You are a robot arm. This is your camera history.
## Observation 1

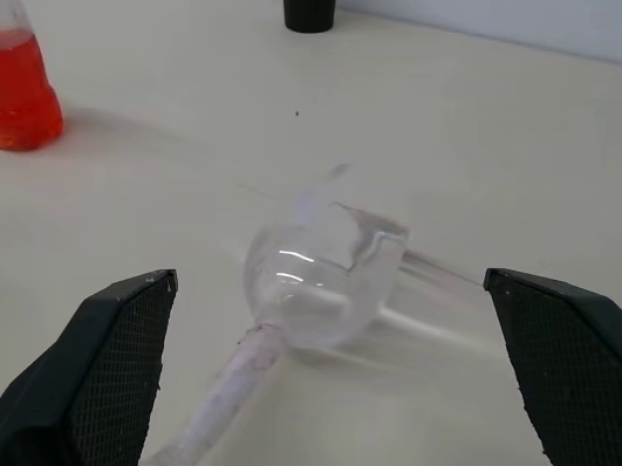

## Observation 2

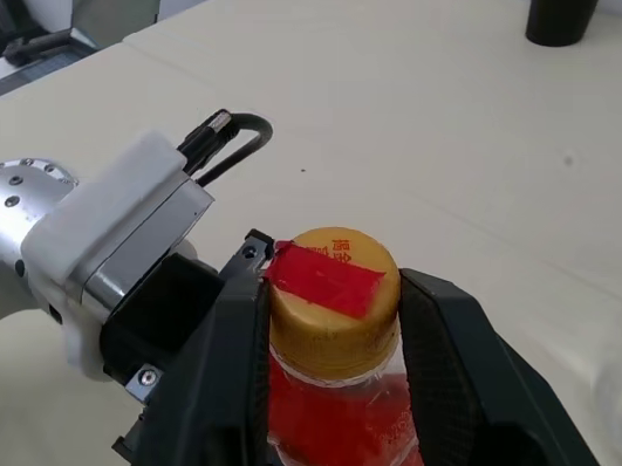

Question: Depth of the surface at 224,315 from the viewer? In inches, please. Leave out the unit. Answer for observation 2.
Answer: 2.9

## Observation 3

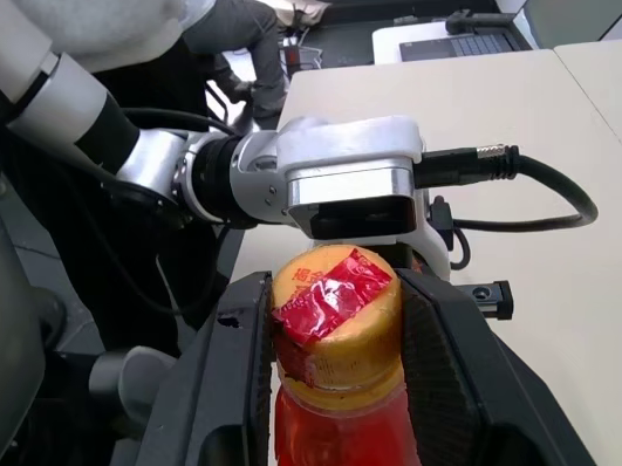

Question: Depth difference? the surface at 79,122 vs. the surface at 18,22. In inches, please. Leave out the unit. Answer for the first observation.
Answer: 3.1

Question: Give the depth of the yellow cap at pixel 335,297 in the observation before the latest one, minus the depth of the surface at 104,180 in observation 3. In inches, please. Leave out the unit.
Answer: -8.5

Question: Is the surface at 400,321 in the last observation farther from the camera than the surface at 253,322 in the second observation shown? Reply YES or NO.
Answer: YES

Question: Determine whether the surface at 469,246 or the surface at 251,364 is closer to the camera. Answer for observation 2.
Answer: surface at 251,364

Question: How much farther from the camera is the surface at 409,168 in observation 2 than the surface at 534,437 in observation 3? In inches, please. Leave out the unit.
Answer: 13.8

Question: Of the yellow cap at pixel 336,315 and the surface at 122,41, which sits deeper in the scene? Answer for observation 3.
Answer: surface at 122,41

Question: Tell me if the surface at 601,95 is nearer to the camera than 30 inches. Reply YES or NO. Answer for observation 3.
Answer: YES

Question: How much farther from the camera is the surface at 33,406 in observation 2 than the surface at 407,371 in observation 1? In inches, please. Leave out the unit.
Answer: 2.3

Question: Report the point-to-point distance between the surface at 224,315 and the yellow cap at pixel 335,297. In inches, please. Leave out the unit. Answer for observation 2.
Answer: 1.2

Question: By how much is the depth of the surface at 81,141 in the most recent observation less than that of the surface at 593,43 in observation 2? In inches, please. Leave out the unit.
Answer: 9.2

